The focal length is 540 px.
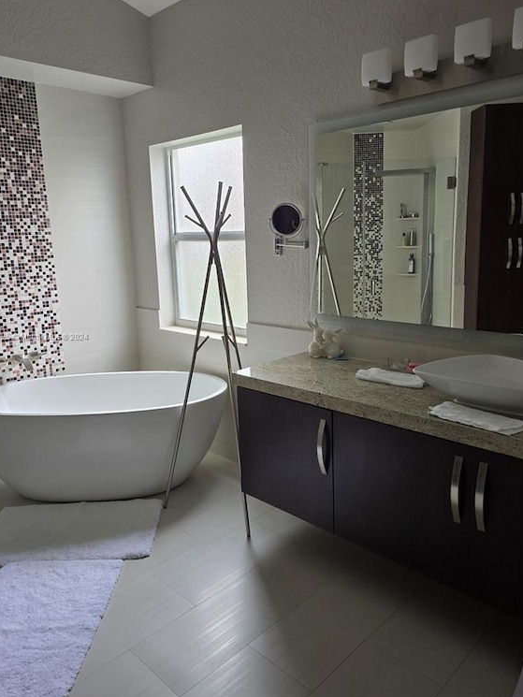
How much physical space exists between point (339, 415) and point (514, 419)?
63 cm

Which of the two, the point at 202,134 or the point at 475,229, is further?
the point at 202,134

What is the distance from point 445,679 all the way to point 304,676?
0.46 metres

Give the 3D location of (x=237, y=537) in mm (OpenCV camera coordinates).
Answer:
(-118, 924, 2683)

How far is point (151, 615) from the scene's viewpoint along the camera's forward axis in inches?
85.5

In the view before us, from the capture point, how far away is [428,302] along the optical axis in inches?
94.0

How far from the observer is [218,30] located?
3.06 metres

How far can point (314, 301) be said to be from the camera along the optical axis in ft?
9.31

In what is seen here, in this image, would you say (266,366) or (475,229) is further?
(266,366)

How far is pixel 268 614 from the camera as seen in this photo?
84.3 inches

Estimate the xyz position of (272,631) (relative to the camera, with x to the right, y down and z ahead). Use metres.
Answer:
(0.04, 1.05, 2.05)

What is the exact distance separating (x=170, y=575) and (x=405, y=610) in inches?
39.2

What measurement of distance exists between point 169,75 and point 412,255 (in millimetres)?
2104

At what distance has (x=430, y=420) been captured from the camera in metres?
1.81

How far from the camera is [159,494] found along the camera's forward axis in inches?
123

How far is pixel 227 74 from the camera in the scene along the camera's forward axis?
307cm

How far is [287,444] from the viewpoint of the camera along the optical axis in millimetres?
2344

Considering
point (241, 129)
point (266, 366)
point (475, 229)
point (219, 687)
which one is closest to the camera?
point (219, 687)

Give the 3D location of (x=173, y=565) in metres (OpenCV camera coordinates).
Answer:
(-0.40, 0.98, 2.48)

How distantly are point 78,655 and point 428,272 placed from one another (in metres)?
2.02

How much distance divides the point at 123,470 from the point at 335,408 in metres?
1.41

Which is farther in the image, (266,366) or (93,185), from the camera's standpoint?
(93,185)

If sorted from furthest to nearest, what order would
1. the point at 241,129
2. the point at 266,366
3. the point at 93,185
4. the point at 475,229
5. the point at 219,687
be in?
1. the point at 93,185
2. the point at 241,129
3. the point at 266,366
4. the point at 475,229
5. the point at 219,687
